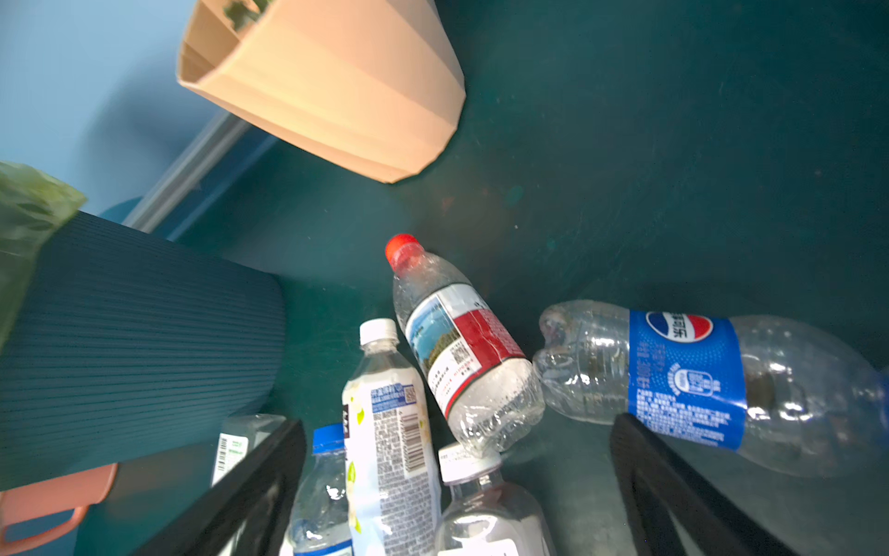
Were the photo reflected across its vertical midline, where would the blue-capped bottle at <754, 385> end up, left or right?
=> left
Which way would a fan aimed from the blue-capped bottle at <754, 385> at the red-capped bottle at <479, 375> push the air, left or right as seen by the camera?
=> left
